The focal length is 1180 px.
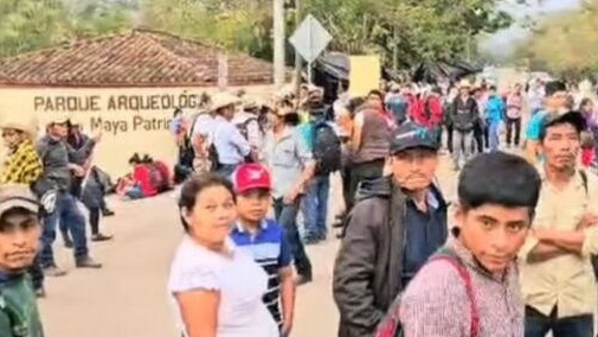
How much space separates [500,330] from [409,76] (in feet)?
125

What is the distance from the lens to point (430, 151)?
4.49 m

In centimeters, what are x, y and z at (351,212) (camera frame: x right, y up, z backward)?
(20, -17, -443)

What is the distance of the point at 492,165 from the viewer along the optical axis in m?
2.72

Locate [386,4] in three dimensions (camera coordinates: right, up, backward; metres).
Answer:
(2.61, 4.89, -35.22)

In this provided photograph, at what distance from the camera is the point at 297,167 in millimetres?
12085

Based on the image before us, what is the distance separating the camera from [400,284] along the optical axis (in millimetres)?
4341

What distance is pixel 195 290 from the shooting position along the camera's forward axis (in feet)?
12.9

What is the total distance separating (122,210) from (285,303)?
13.4m

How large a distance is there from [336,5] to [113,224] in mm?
20982

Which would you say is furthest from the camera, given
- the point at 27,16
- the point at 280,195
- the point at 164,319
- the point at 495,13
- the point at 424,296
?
the point at 27,16

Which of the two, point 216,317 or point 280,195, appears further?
point 280,195

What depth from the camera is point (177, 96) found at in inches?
1117

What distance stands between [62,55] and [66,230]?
771 inches

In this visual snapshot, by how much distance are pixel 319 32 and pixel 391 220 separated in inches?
584

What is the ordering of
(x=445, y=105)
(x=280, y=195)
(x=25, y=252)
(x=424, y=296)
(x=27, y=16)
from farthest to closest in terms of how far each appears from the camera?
1. (x=27, y=16)
2. (x=445, y=105)
3. (x=280, y=195)
4. (x=25, y=252)
5. (x=424, y=296)

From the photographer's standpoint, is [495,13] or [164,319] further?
[495,13]

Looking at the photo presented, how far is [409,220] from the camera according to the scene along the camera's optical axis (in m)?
4.43

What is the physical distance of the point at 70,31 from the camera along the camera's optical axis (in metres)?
64.6

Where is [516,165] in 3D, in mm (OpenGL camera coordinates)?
(502, 7, -2715)

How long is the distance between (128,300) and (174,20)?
130ft

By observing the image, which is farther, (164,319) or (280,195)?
(280,195)

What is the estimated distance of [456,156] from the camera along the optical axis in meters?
22.4
